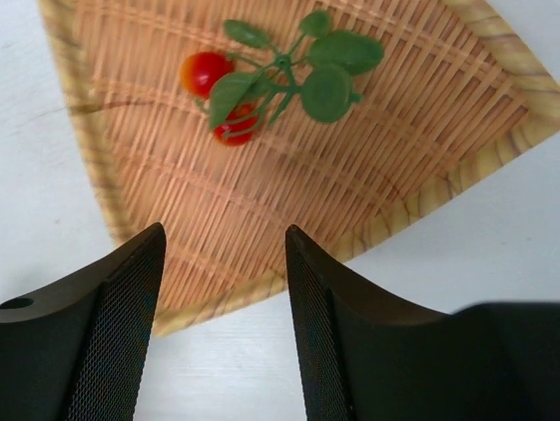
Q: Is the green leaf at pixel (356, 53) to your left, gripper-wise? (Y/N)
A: N
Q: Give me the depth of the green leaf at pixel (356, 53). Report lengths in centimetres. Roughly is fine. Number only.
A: 17
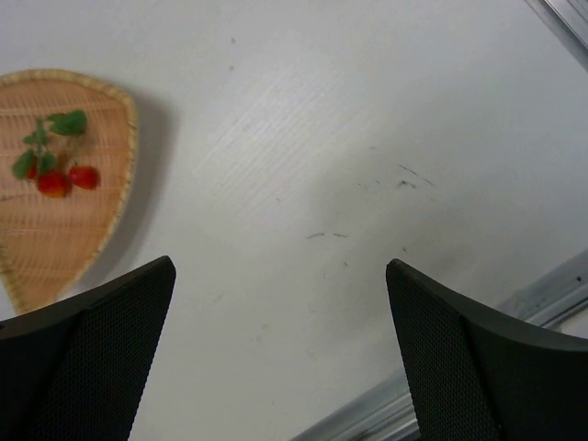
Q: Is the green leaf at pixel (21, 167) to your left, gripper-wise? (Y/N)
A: Y
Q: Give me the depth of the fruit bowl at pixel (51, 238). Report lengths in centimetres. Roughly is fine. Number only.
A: 35
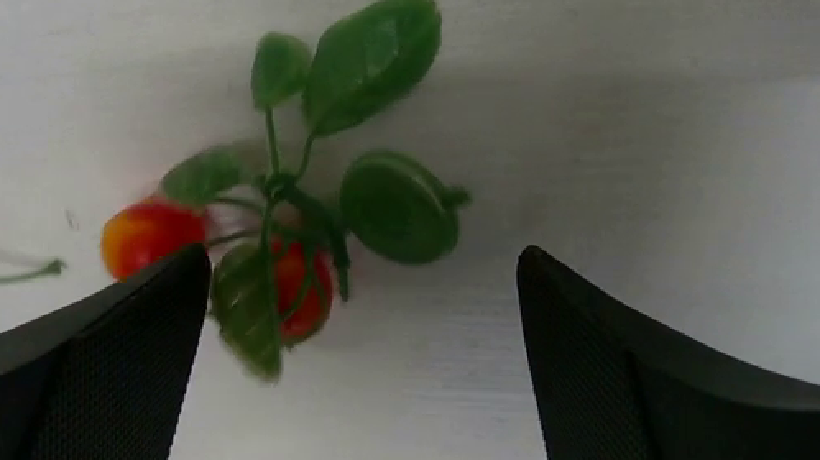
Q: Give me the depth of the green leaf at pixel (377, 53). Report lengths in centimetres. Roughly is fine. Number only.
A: 12
